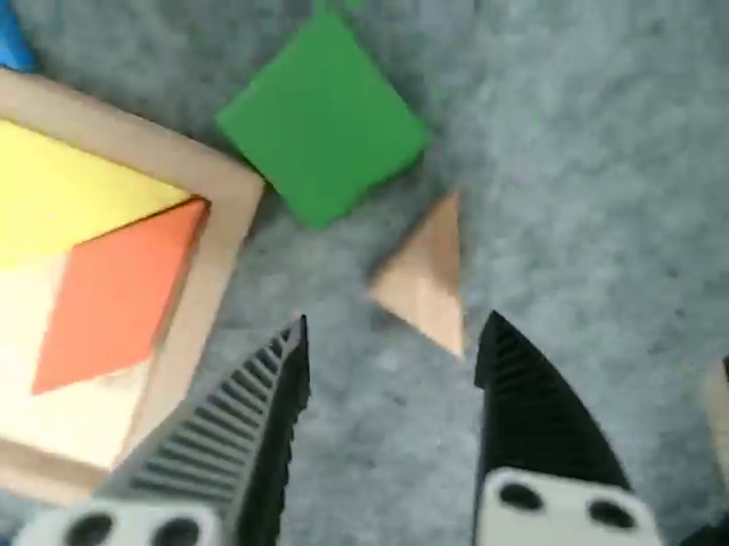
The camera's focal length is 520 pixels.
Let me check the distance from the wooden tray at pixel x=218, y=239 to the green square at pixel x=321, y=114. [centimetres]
A string stretched from the wooden tray at pixel x=218, y=239 to the green square at pixel x=321, y=114 would measure 3.9 centimetres.
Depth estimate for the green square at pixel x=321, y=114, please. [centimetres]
Measured from the camera, the green square at pixel x=321, y=114 is 11.4 centimetres away.
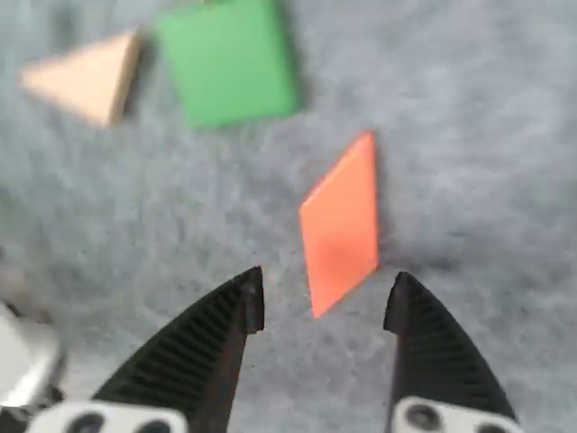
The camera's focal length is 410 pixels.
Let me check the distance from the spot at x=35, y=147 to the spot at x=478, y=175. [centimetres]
A string stretched from the spot at x=35, y=147 to the spot at x=478, y=175 would measure 16.9 centimetres.
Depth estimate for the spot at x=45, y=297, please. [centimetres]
Measured from the camera, the spot at x=45, y=297 is 20.3 centimetres away.
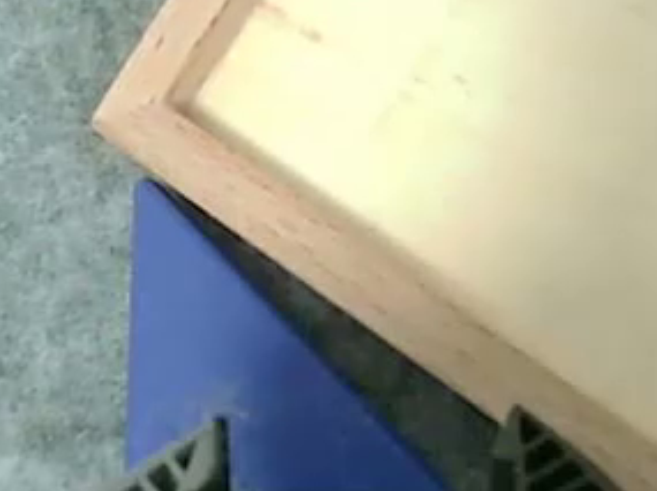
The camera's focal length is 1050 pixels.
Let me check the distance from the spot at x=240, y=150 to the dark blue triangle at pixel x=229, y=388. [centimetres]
A string stretched from the spot at x=240, y=150 to the dark blue triangle at pixel x=229, y=388 would measure 3.5 centimetres.
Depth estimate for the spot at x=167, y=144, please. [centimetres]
Measured from the camera, the spot at x=167, y=144 is 15.2 centimetres away.
